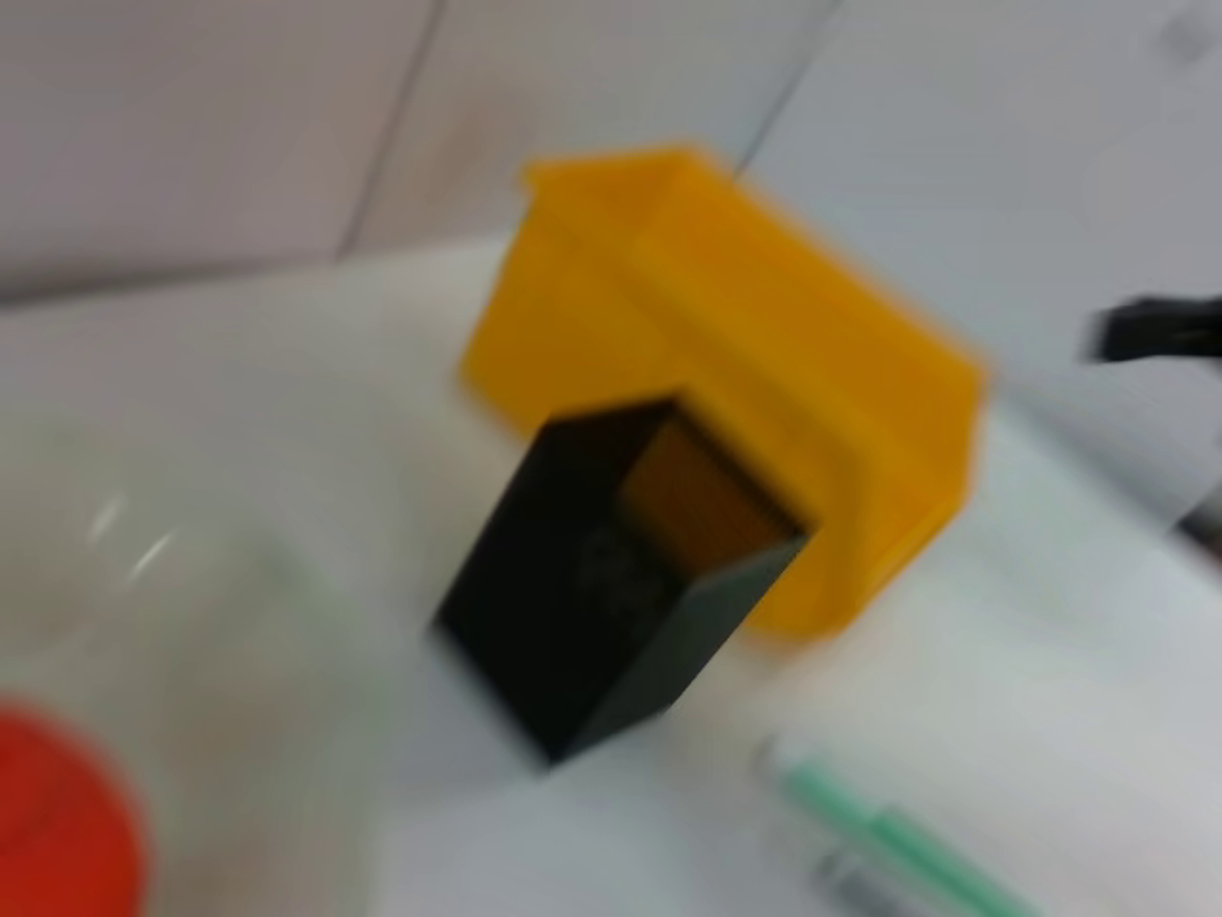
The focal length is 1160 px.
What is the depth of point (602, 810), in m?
0.390
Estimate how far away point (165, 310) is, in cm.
47.7
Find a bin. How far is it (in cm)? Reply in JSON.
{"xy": [764, 308], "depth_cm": 58.1}
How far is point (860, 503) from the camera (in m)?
0.445
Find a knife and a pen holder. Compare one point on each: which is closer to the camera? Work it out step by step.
Knife: at (898, 841), depth ≈ 43.6 cm
Pen holder: at (611, 575), depth ≈ 36.0 cm
Comparison: 36.0 < 43.6
Closer to the camera: pen holder
